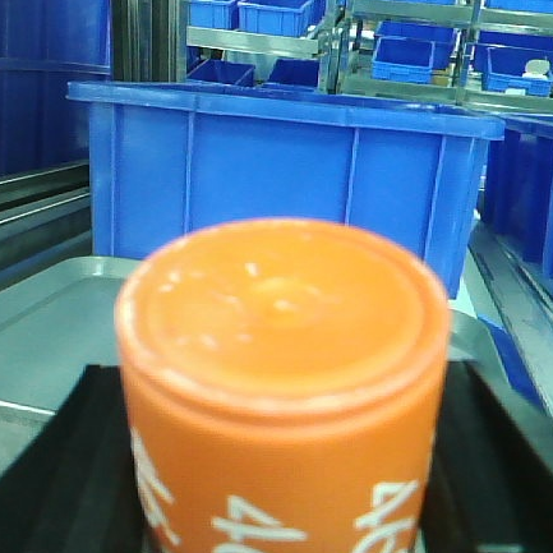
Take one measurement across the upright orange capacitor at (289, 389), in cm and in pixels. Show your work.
Physical size ≈ 4.0 cm
Edges: (124, 389), (442, 389)
Size in pixels = 442 − 124 = 318 px
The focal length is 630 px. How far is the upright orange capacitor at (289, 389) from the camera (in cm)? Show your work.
Depth = focal length × physical size ÷ size in pixels = 630 × 4.0 ÷ 318 = 7.9 cm
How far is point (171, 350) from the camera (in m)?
0.076
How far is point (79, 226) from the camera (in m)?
0.730
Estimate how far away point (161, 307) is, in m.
0.083
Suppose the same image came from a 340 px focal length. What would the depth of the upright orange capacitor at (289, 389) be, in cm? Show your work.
Depth = focal length × physical size ÷ size in pixels = 340 × 4.0 ÷ 318 = 4.3 cm
